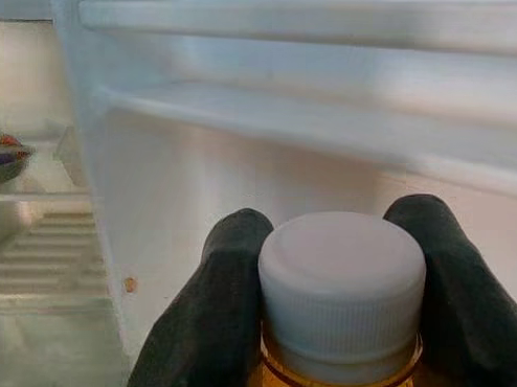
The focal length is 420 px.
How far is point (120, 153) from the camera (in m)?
0.248
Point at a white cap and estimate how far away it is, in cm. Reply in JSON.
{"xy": [341, 273], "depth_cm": 6.5}
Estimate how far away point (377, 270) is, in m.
0.065
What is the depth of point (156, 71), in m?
0.236
